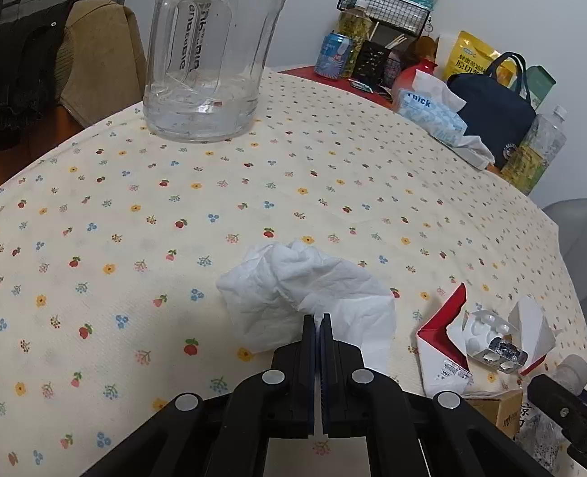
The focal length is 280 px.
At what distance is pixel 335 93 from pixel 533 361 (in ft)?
1.599

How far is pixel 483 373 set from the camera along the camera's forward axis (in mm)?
137

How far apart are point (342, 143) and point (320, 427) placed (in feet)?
0.929

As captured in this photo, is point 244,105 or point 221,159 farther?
point 244,105

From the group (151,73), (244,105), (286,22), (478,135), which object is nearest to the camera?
(151,73)

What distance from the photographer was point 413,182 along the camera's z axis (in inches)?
11.26

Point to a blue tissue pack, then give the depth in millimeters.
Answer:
(431, 117), 428 millimeters

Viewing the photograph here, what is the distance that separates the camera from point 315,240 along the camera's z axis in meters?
0.182

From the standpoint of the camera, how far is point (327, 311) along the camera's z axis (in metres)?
0.126

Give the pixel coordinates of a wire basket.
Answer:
(382,9)

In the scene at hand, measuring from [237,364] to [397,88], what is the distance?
59.6cm

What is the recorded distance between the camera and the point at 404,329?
0.494 feet

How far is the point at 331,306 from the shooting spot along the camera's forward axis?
12.9 cm

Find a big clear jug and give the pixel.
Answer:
[210,54]

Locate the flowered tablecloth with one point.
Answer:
(142, 217)

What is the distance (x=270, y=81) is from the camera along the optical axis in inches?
16.63

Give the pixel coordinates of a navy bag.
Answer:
[495,104]

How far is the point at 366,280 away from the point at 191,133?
7.80 inches

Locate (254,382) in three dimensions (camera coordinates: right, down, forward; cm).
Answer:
(-1.2, 4.2, 7.3)

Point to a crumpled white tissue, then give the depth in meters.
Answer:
[305,293], 0.122 meters

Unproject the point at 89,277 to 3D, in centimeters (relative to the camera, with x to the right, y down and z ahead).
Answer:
(-11.3, 2.0, 12.2)

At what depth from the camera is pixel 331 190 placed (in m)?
0.229

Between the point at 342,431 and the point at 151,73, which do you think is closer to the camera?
the point at 342,431
